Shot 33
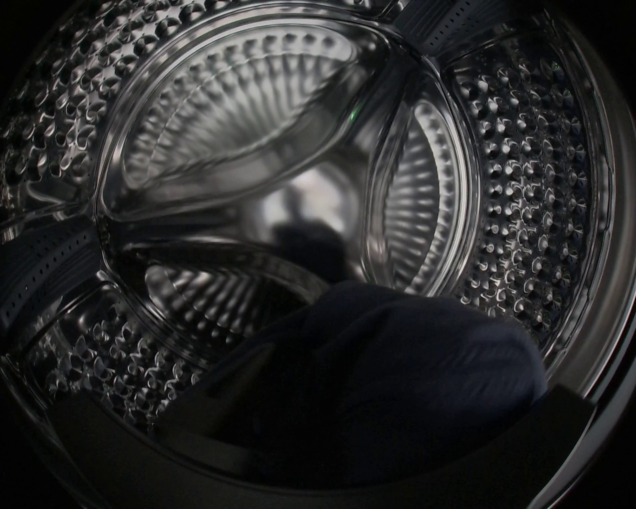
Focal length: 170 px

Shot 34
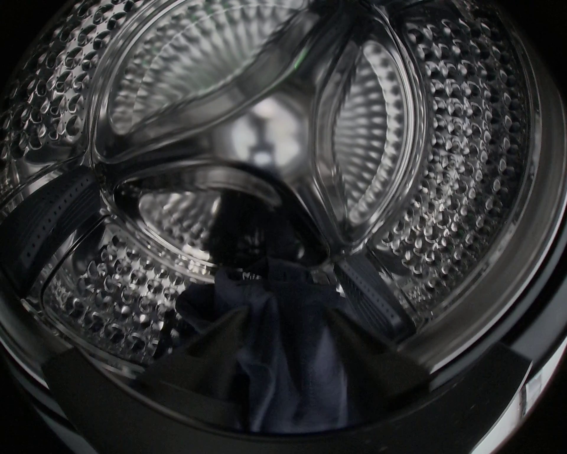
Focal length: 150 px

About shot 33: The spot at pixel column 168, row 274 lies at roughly one hundred sixty-three millimetres from the camera.
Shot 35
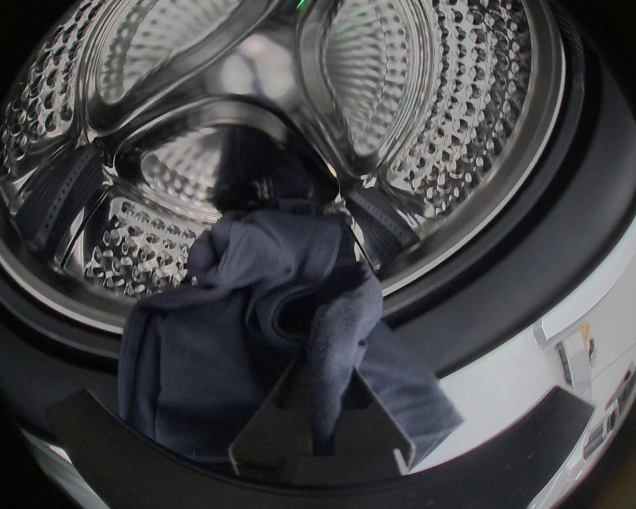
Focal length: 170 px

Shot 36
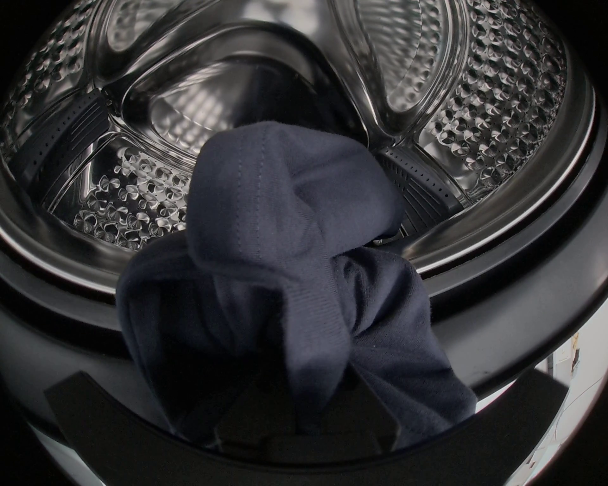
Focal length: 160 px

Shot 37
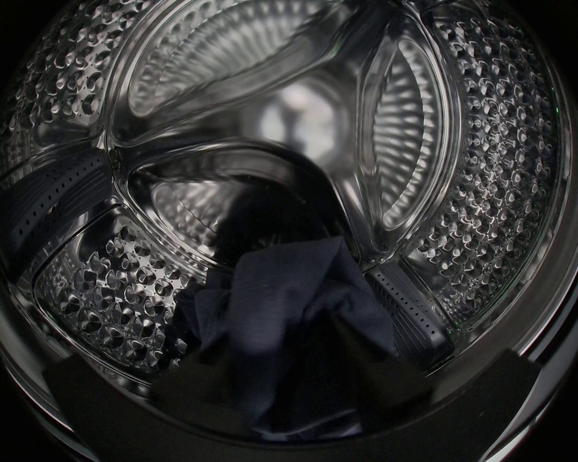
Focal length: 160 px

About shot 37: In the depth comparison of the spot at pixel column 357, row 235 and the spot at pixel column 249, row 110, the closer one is the spot at pixel column 249, row 110.
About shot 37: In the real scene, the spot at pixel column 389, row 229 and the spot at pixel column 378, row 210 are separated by forty-nine millimetres, point to point.
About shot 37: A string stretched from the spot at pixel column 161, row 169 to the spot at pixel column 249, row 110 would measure one hundred twenty-eight millimetres.
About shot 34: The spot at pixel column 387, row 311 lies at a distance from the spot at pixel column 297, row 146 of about two hundred twenty-seven millimetres.
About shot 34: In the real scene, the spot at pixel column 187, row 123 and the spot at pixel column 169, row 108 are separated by twenty-nine millimetres, point to point.
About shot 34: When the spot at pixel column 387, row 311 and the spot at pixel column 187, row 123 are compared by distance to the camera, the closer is the spot at pixel column 187, row 123.
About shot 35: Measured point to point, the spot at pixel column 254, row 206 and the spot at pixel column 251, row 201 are eleven millimetres apart.
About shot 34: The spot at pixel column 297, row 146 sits one hundred fifty-nine millimetres from the camera.
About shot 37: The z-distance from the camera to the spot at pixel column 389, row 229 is two hundred twenty-seven millimetres.
